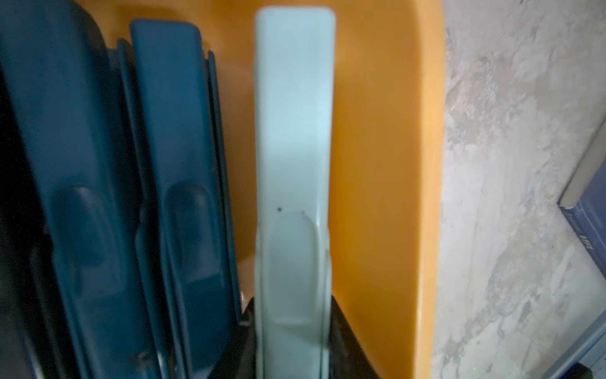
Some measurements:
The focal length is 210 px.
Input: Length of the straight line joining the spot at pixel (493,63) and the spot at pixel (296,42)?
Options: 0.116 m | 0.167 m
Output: 0.167 m
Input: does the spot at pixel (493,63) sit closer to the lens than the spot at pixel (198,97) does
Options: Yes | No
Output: No
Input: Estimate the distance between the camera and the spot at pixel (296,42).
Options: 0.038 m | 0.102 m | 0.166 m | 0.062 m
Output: 0.062 m
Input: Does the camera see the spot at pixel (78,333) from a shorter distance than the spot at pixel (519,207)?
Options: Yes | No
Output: Yes
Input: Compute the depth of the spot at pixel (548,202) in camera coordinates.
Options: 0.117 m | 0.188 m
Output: 0.188 m
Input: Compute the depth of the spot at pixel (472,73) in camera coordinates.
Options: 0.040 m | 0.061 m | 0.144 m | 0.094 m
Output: 0.144 m
